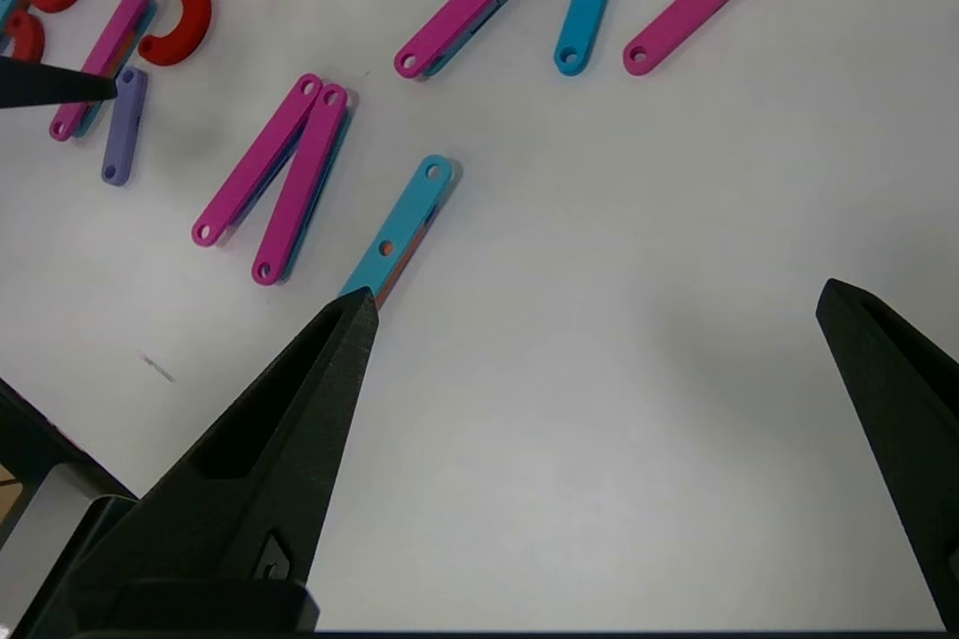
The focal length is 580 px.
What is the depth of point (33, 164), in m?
0.431
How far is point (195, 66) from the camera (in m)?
0.401
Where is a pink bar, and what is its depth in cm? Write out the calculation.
Position in the image: (250, 171)
Edges: (199, 244), (318, 77)
Apparent size = sqrt((318 - 199)^2 + (244 - 77)^2) = 205 px
Actual size ≈ 13.0 cm
Distance from the camera = focal length * actual size / apparent size = 580 * 13.0 / 205 = 36.8 cm
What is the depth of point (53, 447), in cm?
45.7
